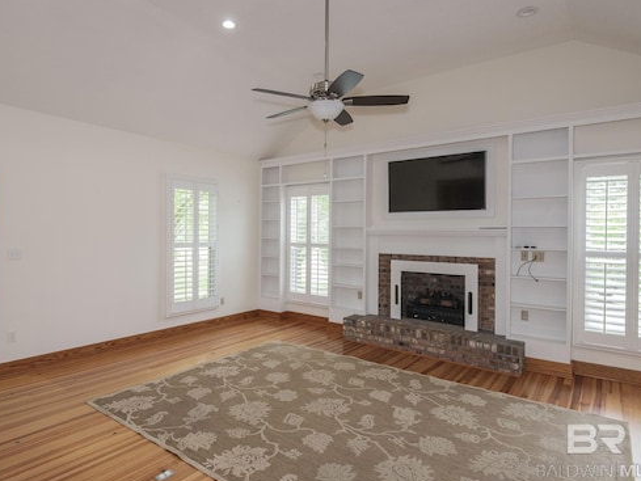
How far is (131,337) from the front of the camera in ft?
16.8

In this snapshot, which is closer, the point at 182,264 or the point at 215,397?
the point at 215,397

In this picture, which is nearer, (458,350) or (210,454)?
(210,454)

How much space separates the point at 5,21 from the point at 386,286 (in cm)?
528

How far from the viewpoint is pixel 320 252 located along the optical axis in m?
6.49

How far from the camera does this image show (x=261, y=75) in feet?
16.2

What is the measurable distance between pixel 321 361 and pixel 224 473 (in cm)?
231

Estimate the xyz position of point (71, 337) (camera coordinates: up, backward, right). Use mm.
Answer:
(-1190, -4466, -3061)

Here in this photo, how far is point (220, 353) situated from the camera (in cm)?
487

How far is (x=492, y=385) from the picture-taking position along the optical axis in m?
4.18

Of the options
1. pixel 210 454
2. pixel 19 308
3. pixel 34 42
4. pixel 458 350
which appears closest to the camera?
pixel 210 454

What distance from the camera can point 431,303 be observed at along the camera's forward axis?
549 centimetres

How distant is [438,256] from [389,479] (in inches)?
134

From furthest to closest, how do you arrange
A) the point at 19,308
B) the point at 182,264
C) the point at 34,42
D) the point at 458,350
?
1. the point at 182,264
2. the point at 458,350
3. the point at 19,308
4. the point at 34,42

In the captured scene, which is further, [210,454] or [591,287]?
[591,287]

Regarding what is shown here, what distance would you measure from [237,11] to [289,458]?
3.85 meters

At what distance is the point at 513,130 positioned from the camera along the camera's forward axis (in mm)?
4755

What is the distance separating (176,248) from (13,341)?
7.57 ft

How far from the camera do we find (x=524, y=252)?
15.8 feet

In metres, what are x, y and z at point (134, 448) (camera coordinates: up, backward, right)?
(-1.49, -2.67, -1.34)

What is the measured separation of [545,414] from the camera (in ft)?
11.6

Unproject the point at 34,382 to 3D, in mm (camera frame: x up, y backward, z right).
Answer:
(-1448, -3694, -2926)

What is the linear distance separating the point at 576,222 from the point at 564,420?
2140 mm
